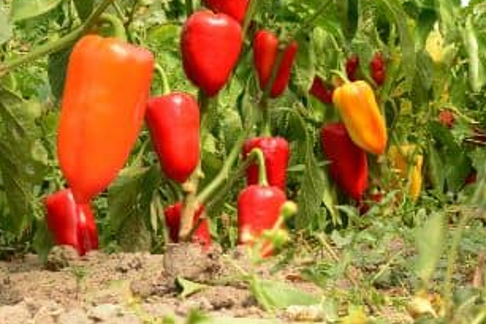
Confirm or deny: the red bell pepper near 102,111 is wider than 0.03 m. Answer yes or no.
yes
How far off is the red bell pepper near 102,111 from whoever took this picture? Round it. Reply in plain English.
It's roughly 1.3 m from the lens.
